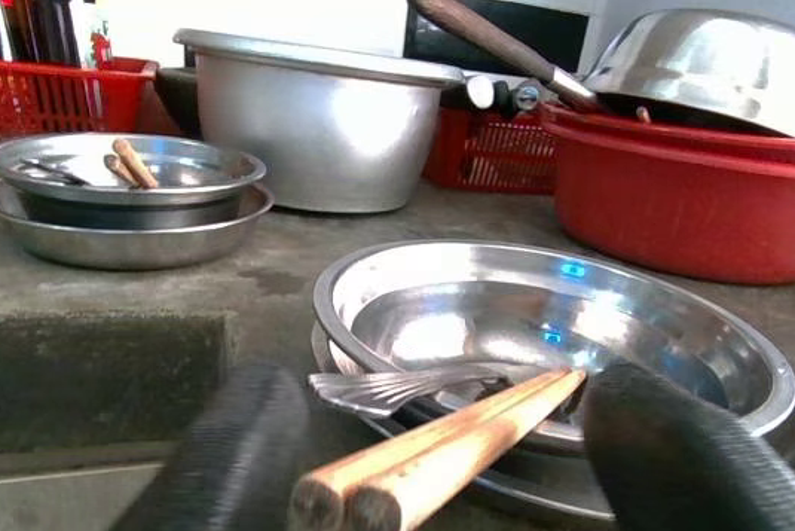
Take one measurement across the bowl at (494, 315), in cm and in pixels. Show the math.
Real span ≈ 15.6 cm
Opposite edges: (316, 286), (788, 364)
Apparent span = sqrt((788 - 316)^2 + (364 - 286)^2) = 478 px
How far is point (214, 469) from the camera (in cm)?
6.7
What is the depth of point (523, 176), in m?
0.657
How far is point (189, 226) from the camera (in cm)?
32.8
